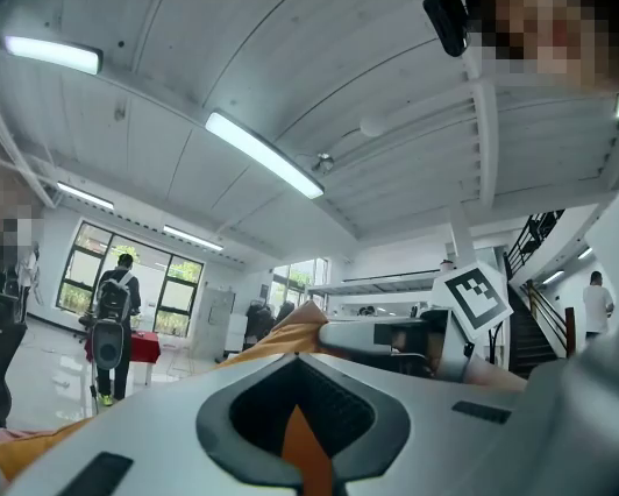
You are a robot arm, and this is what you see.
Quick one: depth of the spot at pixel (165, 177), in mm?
Close to 1930 millimetres.
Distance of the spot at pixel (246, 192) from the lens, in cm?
About 230.9 centimetres.
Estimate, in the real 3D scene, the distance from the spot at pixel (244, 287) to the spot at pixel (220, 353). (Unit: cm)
That's roughly 208.8 centimetres.
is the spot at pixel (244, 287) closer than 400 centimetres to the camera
No.
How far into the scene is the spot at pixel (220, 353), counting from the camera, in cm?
375.4 centimetres, roughly.
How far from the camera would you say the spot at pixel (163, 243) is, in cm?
I'd estimate 367.9 centimetres.
